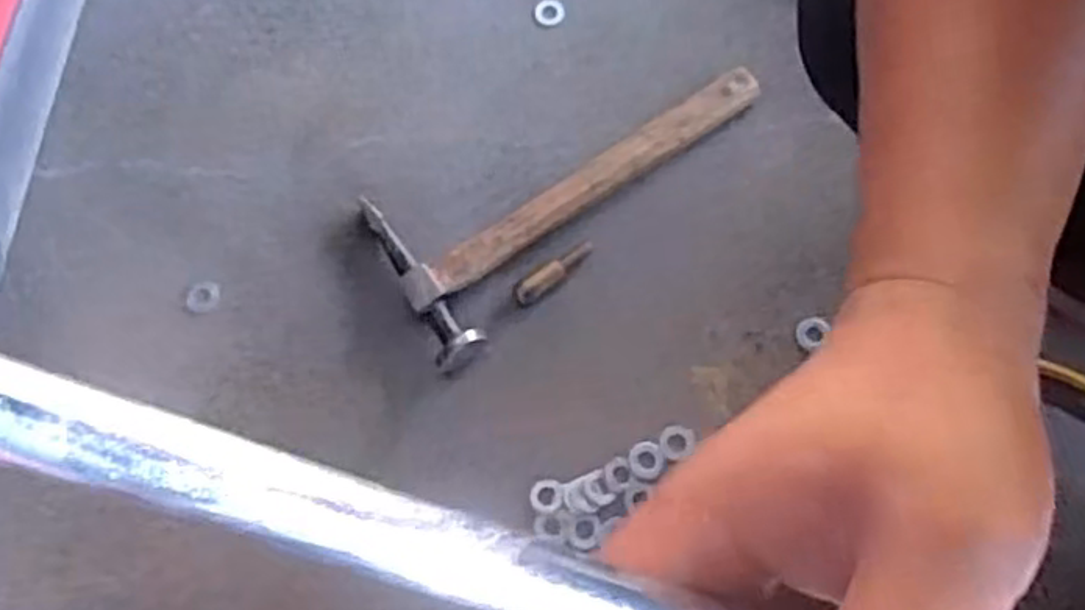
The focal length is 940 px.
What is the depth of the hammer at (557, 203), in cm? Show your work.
Edges: (401, 288), (760, 90)
Real size parallel to the image plane ≈ 29.7 cm
Apparent size = √((760 − 401)² + (288 − 90)²) = 410 px
Distance = focal length × real size ÷ apparent size = 940 × 29.7 ÷ 410 = 68.1 cm
